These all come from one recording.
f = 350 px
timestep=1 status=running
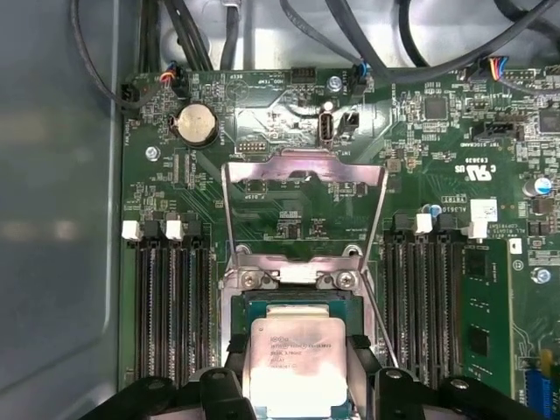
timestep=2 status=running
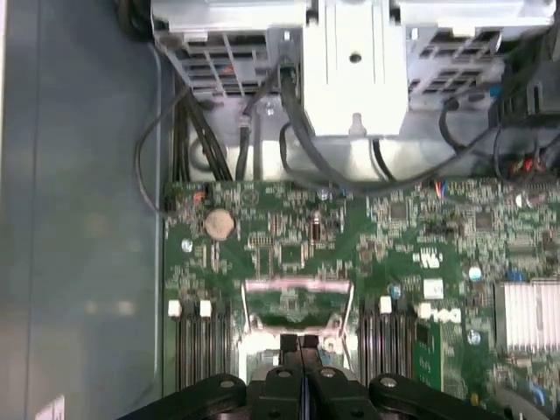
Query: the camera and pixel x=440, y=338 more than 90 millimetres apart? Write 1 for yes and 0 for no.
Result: 1
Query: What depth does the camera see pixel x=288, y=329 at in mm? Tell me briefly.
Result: Pixel x=288, y=329 sits about 229 millimetres away.
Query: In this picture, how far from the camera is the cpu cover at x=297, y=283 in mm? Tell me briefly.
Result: It's roughly 235 millimetres from the lens.
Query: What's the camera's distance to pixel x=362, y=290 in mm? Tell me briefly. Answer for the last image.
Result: I'd say 236 millimetres.
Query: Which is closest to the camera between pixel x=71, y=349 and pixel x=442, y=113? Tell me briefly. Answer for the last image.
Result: Pixel x=71, y=349 is nearer the lens.
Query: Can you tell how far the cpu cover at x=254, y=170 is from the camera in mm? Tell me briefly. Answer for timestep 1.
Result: Looks like 132 millimetres.
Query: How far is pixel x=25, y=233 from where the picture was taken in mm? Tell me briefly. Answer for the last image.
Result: 114 millimetres from the camera.
